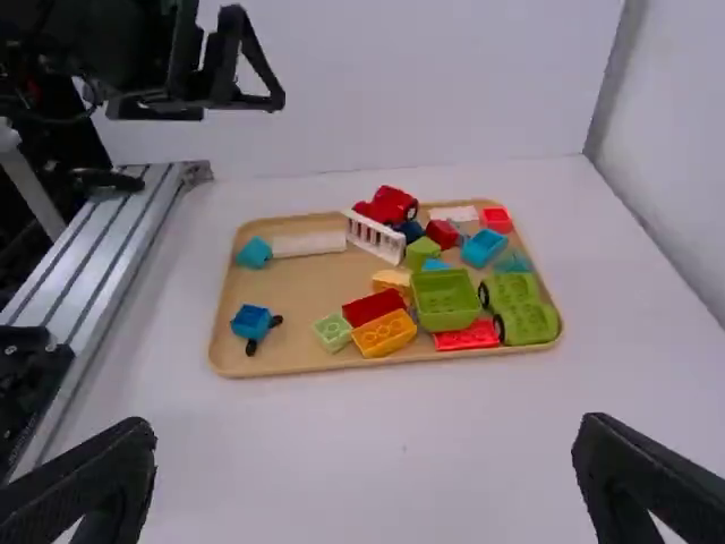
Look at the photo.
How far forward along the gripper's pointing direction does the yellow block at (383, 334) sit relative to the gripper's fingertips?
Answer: 0.317 m.
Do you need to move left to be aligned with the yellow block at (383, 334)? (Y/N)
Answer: N.
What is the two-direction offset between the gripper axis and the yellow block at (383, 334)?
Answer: Right: 0.018 m, down: 0.181 m.
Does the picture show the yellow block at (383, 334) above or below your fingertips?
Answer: Above.
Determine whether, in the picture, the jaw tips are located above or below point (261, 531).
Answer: Above.
